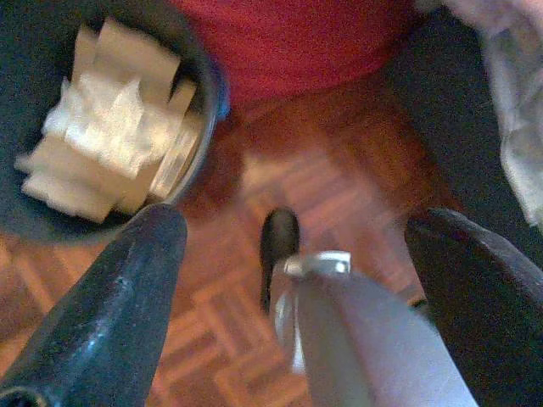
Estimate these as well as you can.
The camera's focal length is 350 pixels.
**Question:** More than 120 cm between the camera and pixel column 217, row 354? Return a boolean.
**Answer:** False

**Question:** Range to pixel column 336, row 114?
**Answer:** About 64.7 cm.

**Question:** From the camera's point of view, is pixel column 261, row 213 more than 35 cm away? Return a boolean.
**Answer:** True

